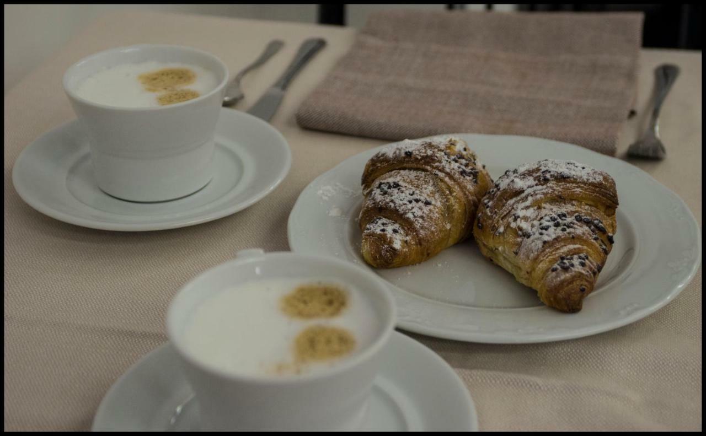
Prompt: To pick up the second white cup @ column 279, row 392, how wide is it across? Roughly is fine. Answer in a sentence.
Response: I'd put it at 88 millimetres.

Prompt: Roughly how long would you say the white plate @ column 494, row 289 is? Roughly is fine. Answer in a sentence.
Response: I make the white plate @ column 494, row 289 about 229 millimetres.

Prompt: Of the two, the white plate @ column 494, row 289 and the second white cup @ column 279, row 392, which is closest to the camera? Tell me briefly.
Response: Should be the second white cup.

Prompt: Would you mind estimating how wide the cappuccino cup @ column 281, row 342 is? Roughly is fine. Tell me briefly.
Response: roughly 93 millimetres

Prompt: Tell me how far it is between the second white cup @ column 279, row 392 and the croissant @ column 551, row 229. Roughly is fine. Tell me briefly.
Response: Looks like 216 millimetres.

Prompt: Quick one: depth of the cappuccino cup @ column 281, row 342? Roughly is fine. Answer in a sentence.
Response: It's roughly 497 millimetres from the lens.

